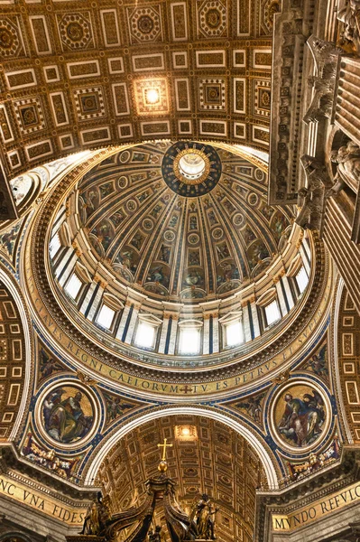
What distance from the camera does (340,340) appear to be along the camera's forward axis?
17922mm

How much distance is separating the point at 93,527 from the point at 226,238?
20.3 metres

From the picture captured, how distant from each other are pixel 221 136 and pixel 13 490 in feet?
44.0

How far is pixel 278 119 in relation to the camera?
12234mm

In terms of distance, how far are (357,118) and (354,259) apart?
9.08 ft

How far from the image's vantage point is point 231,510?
74.3 feet

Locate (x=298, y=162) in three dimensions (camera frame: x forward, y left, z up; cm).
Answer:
(1262, -309, 284)

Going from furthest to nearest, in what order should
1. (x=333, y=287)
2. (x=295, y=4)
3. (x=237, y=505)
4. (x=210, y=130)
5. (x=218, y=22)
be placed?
(x=237, y=505)
(x=333, y=287)
(x=210, y=130)
(x=218, y=22)
(x=295, y=4)

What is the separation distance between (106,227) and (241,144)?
15.0 meters

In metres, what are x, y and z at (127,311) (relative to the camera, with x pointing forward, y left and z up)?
(26.22, 2.84, -2.18)

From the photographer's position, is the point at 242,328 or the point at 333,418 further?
the point at 242,328

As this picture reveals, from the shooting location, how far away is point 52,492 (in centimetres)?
1695

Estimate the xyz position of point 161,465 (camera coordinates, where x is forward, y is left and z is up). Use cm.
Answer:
(1443, 57, -580)

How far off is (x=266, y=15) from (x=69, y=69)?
5.55m

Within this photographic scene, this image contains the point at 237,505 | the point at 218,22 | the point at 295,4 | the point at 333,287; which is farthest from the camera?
the point at 237,505

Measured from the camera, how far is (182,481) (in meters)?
23.3

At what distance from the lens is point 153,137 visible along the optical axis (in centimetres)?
1561

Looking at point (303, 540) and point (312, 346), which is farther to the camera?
point (312, 346)

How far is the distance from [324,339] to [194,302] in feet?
36.0

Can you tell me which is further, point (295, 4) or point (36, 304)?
point (36, 304)

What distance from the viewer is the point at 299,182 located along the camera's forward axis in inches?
501

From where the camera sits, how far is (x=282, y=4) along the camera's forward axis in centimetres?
1059

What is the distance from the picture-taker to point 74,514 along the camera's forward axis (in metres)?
16.9
